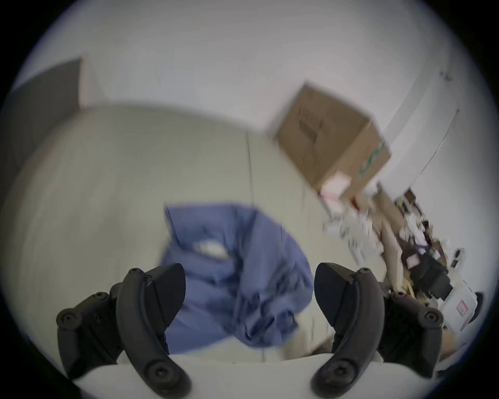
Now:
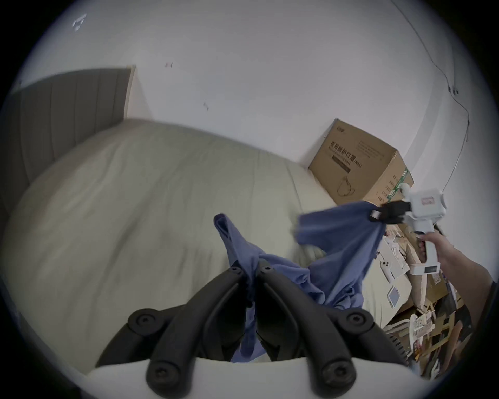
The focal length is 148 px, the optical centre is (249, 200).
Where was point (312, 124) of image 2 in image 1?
[277, 90]
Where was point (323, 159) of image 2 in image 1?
[290, 127]
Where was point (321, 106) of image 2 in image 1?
[289, 71]
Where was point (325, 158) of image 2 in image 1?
[292, 126]
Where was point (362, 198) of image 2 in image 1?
[329, 170]
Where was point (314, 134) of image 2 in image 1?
[280, 101]
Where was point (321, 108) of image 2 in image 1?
[288, 73]
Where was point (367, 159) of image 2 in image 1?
[337, 128]
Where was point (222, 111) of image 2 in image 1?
[177, 82]
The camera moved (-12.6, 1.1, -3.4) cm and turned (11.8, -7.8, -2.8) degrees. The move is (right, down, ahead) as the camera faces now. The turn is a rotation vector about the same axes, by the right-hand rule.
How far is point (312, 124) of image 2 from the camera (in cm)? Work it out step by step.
Same point in image 1: (277, 90)
Lens distortion: too large to triangulate
Depth by eye ≈ 96.4 cm
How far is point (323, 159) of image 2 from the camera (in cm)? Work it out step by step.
Same point in image 1: (290, 127)
Lens distortion: too large to triangulate
Depth by eye ≈ 104.8 cm
